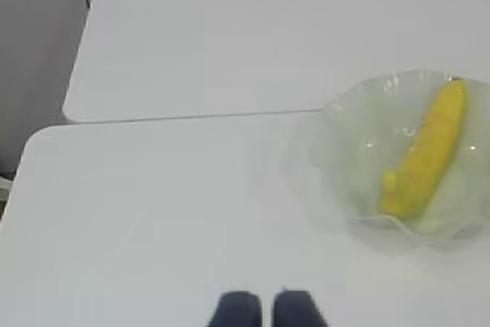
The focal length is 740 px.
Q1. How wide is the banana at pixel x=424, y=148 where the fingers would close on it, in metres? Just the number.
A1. 0.041

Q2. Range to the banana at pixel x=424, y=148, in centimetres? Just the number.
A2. 70.1

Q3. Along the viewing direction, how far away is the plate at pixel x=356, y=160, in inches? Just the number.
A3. 29.1

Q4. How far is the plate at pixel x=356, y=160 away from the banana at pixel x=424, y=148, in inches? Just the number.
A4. 2.8

